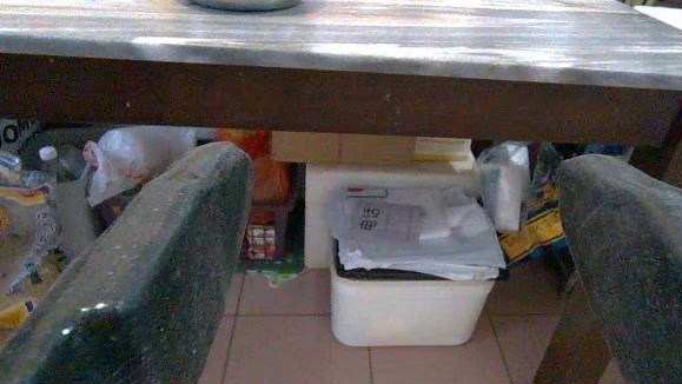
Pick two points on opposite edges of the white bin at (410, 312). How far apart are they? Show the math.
Physical size ≈ 28.0 cm
Edge pixels: (332, 303), (475, 320)
Size in the image = √((475 - 332)² + (320 - 303)²) = 144 px
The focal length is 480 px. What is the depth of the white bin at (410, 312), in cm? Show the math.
Depth = focal length · physical size / size in the image = 480 · 28.0 / 144 = 93.3 cm
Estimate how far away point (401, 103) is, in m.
0.458
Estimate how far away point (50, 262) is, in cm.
89.1
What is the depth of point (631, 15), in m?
0.665
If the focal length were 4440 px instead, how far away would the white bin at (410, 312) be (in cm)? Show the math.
Depth = focal length · physical size / size in the image = 4440 · 28.0 / 144 = 863.3 cm
